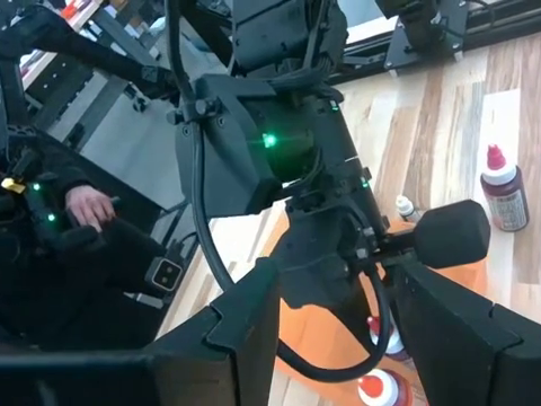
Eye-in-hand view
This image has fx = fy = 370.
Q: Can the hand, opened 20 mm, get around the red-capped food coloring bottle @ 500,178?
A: Nope.
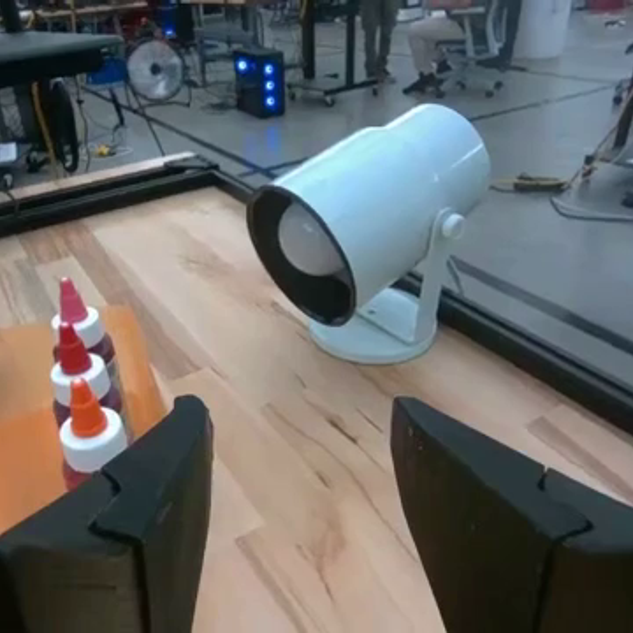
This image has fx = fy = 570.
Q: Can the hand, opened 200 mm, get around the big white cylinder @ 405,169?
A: Yep.
